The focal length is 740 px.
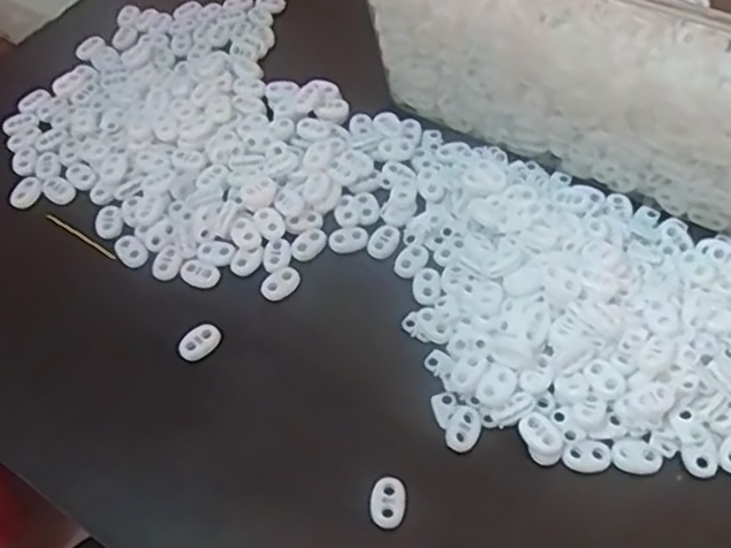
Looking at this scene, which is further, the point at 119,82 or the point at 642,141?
the point at 119,82

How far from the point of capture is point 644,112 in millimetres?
373

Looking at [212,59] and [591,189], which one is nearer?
[591,189]

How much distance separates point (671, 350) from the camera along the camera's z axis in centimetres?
35.8

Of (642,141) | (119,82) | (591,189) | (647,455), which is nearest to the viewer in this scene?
(647,455)

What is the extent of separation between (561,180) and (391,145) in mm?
104

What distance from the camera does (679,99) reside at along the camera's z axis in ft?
1.184

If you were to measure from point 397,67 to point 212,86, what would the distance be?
122mm

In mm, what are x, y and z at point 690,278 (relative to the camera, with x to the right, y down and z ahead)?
(167, 2, 384)

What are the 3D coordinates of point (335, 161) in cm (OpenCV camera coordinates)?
(-1.8, -6.8, 44.9)

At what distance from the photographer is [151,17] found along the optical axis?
1.805 feet

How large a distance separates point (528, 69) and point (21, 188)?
1.025 feet

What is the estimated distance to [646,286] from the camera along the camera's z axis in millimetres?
380

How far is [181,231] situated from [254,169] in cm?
5.7

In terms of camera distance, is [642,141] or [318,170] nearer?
[642,141]

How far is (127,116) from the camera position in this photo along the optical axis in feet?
1.588

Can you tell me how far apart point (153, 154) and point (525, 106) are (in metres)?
0.226

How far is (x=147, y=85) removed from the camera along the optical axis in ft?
1.635

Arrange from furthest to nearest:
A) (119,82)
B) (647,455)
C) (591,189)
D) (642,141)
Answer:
(119,82), (591,189), (642,141), (647,455)

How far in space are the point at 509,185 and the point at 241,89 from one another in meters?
0.193

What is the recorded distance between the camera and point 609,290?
1.208 ft

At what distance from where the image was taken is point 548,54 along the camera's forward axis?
382 mm

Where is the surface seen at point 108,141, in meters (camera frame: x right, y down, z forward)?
(-0.165, -0.085, 0.477)
